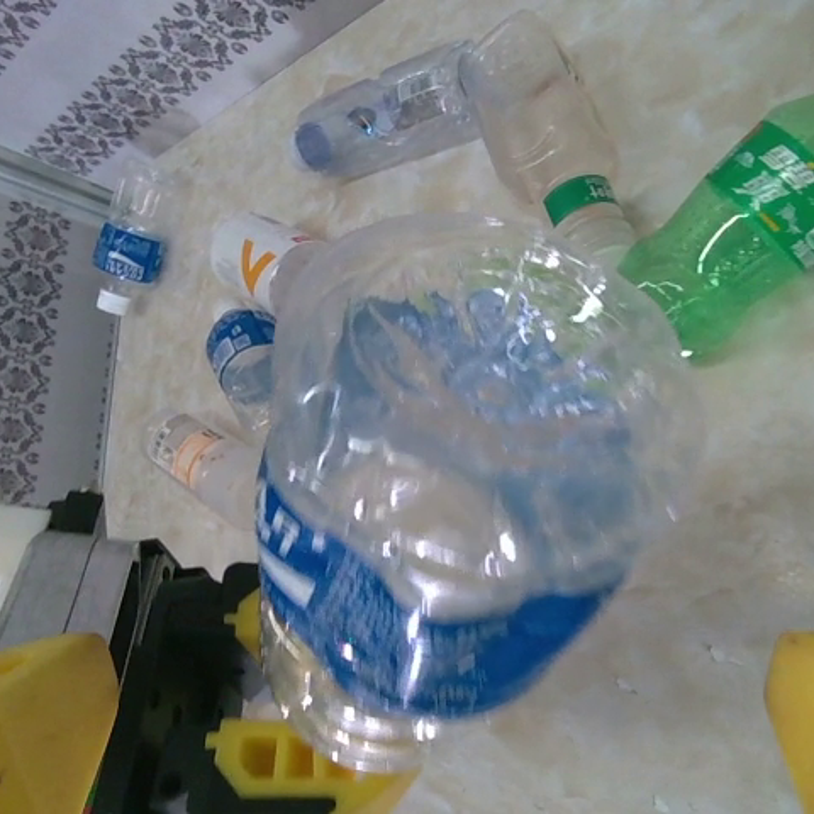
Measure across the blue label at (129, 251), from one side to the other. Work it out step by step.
Real size ≈ 5.2 cm
Edge pixels: (120, 278), (137, 232)
Apparent size = √((137 − 120)² + (278 − 232)²) = 49 px
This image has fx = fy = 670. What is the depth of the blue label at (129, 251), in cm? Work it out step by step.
Distance = focal length × real size ÷ apparent size = 670 × 5.2 ÷ 49 = 71.1 cm
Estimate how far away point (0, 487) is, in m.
0.75
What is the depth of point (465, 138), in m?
0.46
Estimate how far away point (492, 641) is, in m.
0.10
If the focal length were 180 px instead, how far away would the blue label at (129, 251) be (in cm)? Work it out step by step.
Distance = focal length × real size ÷ apparent size = 180 × 5.2 ÷ 49 = 19.1 cm
